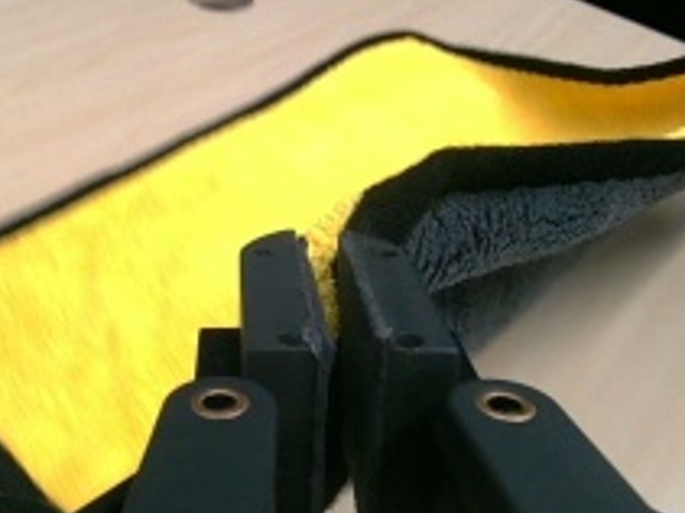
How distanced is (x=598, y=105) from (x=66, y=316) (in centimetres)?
28.5

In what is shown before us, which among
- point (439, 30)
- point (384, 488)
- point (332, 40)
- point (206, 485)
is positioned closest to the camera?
point (206, 485)

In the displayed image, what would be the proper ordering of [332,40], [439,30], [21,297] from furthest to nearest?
1. [439,30]
2. [332,40]
3. [21,297]

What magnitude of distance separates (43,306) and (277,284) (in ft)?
0.625

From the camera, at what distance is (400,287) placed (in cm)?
9.3

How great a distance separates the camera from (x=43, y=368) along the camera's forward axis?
235 mm

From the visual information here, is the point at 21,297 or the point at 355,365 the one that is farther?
the point at 21,297

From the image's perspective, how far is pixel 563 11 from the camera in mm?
564

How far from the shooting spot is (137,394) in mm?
232

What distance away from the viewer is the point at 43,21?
1.369 ft

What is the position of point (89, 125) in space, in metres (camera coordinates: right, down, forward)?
(-0.131, -0.068, 0.350)

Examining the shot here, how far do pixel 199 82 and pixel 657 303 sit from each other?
26.0 cm

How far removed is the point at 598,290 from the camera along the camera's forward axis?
1.086 ft

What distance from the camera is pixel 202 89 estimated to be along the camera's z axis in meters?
0.393

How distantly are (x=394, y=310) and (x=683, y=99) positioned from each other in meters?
0.314

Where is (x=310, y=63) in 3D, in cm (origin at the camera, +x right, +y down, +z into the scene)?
(-2.1, -12.0, 43.7)

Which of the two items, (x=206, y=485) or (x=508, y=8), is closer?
(x=206, y=485)

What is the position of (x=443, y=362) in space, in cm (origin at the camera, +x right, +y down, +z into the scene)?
(1.1, 1.1, 7.9)

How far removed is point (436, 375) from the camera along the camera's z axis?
7.9 cm

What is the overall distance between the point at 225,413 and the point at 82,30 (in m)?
0.409

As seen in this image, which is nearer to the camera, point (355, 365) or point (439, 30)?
point (355, 365)

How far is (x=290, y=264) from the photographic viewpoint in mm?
99

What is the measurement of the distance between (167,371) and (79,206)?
9.8cm
